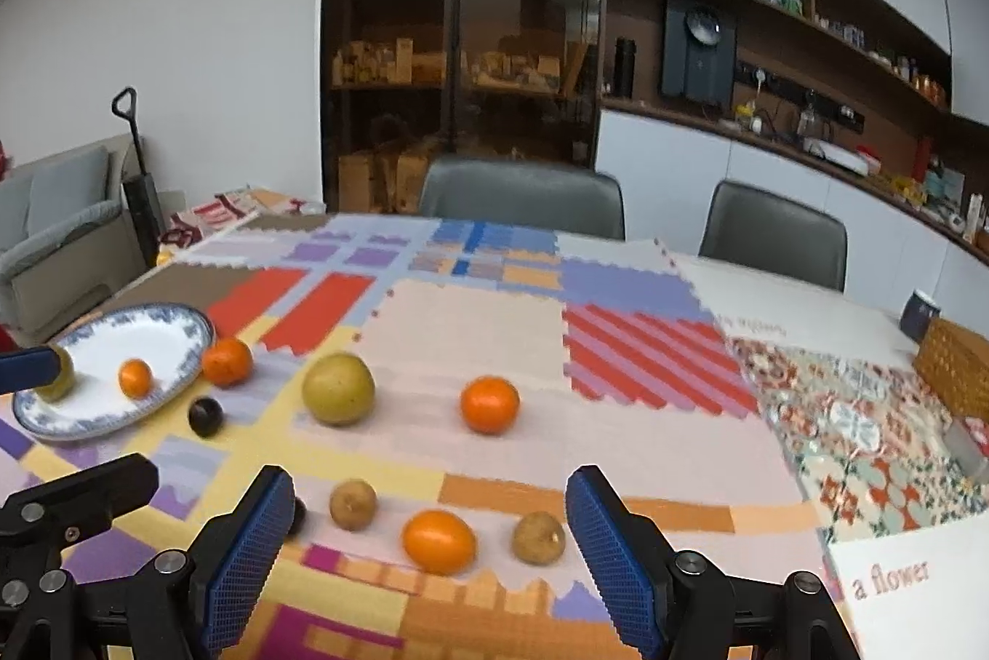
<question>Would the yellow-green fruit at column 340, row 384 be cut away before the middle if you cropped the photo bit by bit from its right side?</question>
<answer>No.</answer>
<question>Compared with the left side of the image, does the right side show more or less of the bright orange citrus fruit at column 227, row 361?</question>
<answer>Less.</answer>
